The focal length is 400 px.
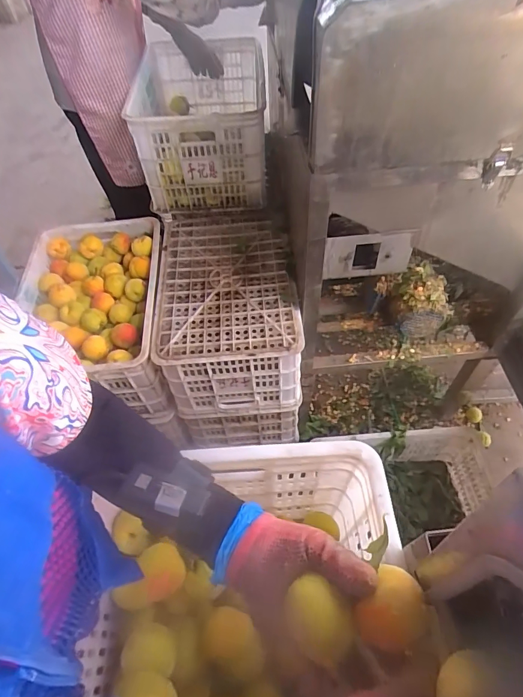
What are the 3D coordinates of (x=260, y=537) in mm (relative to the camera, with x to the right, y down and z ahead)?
(-1, 161, 338)

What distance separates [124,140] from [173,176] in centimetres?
20.5

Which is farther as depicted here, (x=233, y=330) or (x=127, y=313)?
(x=127, y=313)

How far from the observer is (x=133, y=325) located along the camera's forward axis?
100.8 cm

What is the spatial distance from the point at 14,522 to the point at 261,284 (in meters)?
0.83

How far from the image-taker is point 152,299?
3.261 feet

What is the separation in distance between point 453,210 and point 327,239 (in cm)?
25.9

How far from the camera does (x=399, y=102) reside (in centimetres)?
64.3

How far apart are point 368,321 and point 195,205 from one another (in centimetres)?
60.9

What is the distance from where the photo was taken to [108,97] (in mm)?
1062

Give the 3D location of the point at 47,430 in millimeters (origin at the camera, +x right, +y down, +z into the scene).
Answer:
(-164, 63, 305)

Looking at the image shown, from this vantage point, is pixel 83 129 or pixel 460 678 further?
pixel 83 129

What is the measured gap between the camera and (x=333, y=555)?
304mm

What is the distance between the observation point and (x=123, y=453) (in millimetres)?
365

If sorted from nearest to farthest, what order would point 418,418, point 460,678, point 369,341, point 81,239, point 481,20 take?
point 460,678
point 481,20
point 81,239
point 418,418
point 369,341

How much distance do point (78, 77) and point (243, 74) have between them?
44.8 centimetres

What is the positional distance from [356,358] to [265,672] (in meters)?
0.79

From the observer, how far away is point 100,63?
101.5 centimetres

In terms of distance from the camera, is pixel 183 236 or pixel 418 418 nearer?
pixel 183 236

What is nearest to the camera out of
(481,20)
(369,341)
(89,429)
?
(89,429)

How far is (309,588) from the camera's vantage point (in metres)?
0.30

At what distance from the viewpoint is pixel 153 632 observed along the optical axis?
1.497ft

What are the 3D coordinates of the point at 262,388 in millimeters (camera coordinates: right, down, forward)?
(4, 102, 999)
